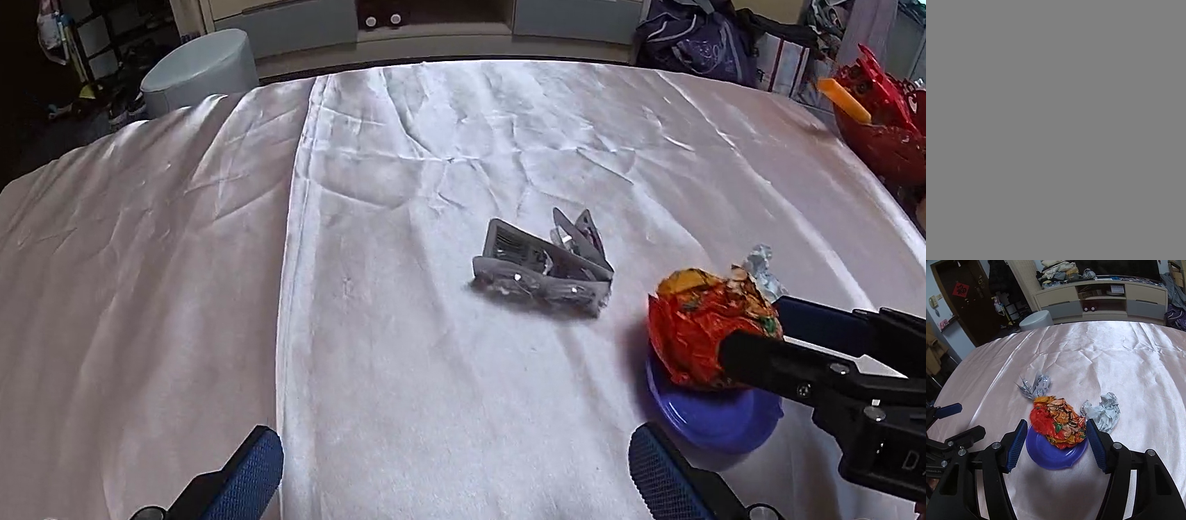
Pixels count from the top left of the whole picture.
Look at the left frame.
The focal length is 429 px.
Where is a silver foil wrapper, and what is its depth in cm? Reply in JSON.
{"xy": [540, 277], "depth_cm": 18.3}
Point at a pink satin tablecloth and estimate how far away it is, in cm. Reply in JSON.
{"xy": [388, 402], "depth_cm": 17.0}
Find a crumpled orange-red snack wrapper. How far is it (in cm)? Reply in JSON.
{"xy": [694, 326], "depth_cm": 15.6}
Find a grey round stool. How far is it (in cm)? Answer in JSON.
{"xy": [201, 69], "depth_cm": 77.0}
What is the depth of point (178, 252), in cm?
21.4
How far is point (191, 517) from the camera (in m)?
0.07
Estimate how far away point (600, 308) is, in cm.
19.5
